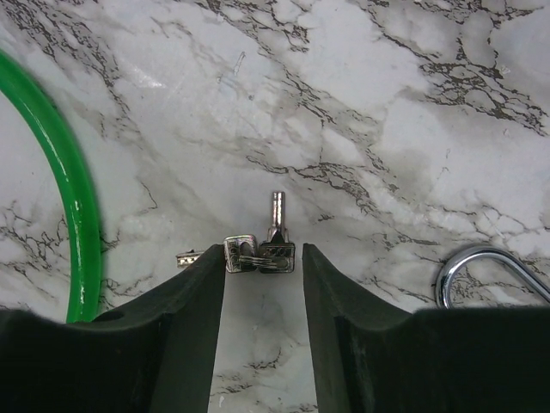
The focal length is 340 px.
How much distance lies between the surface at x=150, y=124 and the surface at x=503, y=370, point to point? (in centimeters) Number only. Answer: 16.3
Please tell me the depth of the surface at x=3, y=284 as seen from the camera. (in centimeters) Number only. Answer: 17.1
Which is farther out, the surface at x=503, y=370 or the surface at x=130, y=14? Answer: surface at x=130, y=14
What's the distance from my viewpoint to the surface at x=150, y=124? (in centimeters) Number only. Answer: 16.1
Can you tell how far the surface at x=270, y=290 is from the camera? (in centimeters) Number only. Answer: 17.2
